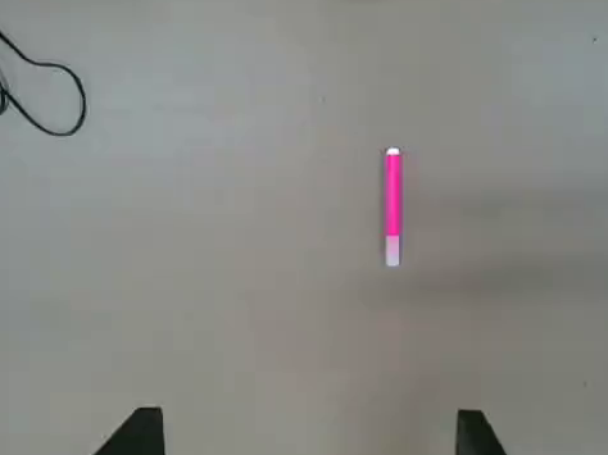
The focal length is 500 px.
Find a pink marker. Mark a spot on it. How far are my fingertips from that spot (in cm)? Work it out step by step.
Where the fingertips would meet: at (313, 417), depth ~ 15.6 cm
Pink marker: at (393, 155), depth ~ 55.1 cm
Ahead = object depth - fingertip depth = 55.1 - 15.6 = 39.5 cm
Right of the fingertips ~ 6.7 cm
Down from the fingertips ~ -16.1 cm
Straight-line distance = sqrt(ahead**2 + right**2 + down**2) = sqrt(39.5**2 + 6.7**2 + (-16.1)**2) = 43.2 cm
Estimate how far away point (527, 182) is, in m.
0.566
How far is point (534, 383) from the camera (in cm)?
61.9
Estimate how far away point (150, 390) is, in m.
0.620
